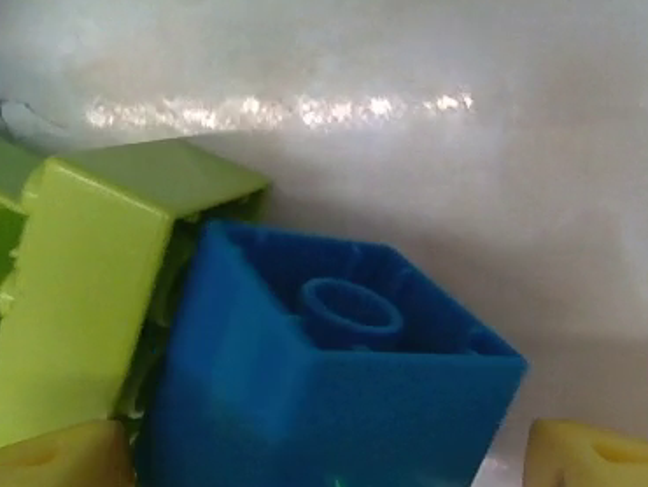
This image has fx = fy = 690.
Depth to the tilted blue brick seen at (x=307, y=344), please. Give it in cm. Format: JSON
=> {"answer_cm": 7.2}
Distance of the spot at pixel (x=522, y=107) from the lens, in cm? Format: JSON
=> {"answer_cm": 9.6}
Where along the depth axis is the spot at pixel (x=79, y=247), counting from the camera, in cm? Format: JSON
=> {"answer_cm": 8.8}
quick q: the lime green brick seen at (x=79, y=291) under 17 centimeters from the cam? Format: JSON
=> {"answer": true}
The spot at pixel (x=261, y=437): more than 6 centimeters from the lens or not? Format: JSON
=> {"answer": true}
